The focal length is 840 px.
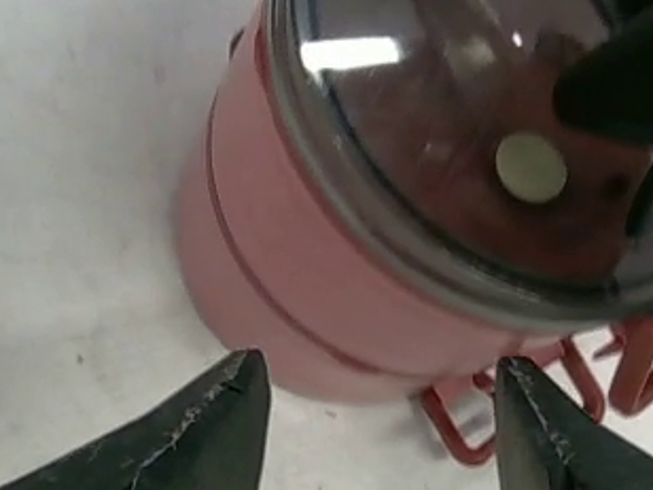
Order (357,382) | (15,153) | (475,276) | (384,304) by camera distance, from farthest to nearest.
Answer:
(15,153), (357,382), (384,304), (475,276)

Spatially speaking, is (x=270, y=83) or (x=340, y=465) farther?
(x=340, y=465)

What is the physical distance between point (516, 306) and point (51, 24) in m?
0.233

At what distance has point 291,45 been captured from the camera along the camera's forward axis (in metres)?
0.194

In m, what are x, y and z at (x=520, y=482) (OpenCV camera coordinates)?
(0.027, 0.033, 0.112)

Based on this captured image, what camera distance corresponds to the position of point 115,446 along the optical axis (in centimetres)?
10.2

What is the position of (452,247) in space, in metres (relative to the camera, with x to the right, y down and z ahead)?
(0.029, 0.001, 0.189)

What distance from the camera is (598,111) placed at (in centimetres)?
17.5

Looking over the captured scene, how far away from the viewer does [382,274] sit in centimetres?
20.0

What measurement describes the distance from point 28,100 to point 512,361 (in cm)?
24.8

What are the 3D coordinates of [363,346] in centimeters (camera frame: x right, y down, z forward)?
(1.1, 2.9, 23.6)

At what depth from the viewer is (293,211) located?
0.690 feet

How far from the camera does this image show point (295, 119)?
7.64 inches

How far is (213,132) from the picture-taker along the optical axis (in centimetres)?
24.7

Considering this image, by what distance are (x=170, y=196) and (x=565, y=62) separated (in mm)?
178

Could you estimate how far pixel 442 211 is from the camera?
0.191m

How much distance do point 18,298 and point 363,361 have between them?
132 millimetres

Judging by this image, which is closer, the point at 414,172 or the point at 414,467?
the point at 414,172

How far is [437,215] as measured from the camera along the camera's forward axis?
0.624ft

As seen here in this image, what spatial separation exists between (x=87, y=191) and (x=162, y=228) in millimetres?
30

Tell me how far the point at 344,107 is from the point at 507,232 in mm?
48

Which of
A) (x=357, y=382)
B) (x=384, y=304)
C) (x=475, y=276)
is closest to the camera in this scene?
(x=475, y=276)

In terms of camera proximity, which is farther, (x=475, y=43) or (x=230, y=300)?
(x=230, y=300)
